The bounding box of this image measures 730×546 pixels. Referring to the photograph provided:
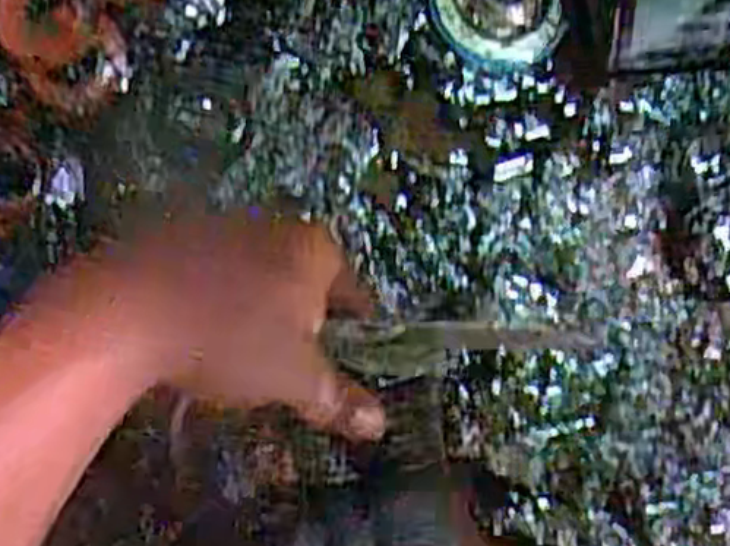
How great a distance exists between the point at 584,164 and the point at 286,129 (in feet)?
0.452

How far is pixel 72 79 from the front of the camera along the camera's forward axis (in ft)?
1.614

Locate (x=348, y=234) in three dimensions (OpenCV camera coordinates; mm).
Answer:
(-7, -17, 491)

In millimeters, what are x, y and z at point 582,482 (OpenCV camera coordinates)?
(102, 98, 493)

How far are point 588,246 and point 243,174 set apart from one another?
16.2 centimetres

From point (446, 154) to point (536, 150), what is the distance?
0.135 feet

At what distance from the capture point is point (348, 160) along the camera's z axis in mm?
491

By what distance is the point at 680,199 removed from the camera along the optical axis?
1.597ft

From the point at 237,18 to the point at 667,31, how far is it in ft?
0.638

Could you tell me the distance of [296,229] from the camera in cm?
49.3

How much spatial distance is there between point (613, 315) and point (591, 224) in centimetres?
4.3

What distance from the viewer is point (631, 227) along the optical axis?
48.8 centimetres

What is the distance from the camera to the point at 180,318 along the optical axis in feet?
1.624

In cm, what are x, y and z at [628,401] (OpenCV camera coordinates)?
(12.2, 6.0, 49.0)

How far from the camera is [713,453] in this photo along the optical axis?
19.26 inches

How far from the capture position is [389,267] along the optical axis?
0.489 meters

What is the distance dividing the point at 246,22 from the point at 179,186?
0.080 m

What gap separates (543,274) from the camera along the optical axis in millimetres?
489
